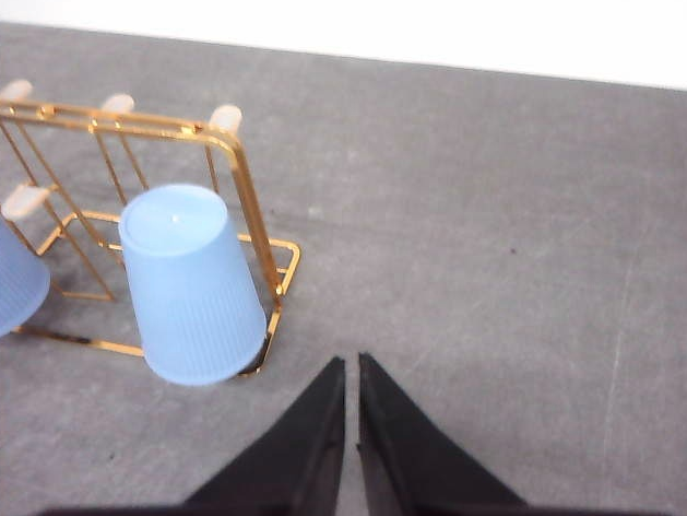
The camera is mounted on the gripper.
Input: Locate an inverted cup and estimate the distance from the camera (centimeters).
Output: [194, 283], 27 cm
